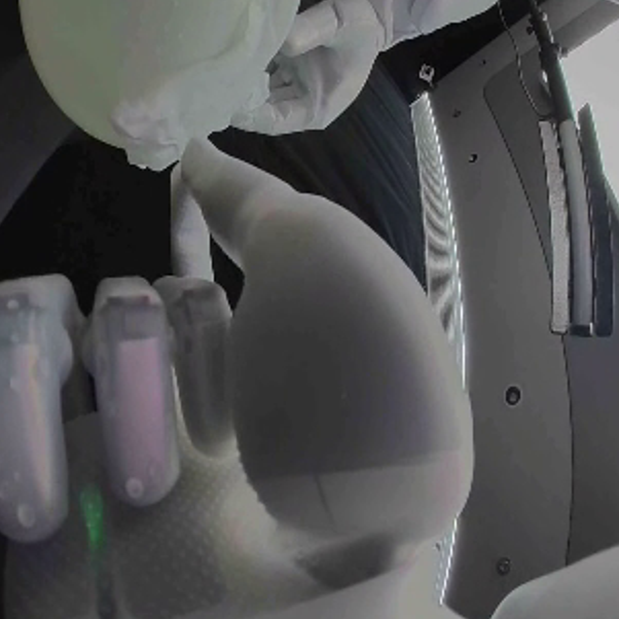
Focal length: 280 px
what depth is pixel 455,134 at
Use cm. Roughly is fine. 193 cm
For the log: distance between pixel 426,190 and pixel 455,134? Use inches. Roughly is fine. 19 in
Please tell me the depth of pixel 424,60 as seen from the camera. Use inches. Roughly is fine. 84 in
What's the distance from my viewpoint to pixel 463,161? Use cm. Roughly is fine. 182 cm
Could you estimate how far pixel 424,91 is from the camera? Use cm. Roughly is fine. 232 cm
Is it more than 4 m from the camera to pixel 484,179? no
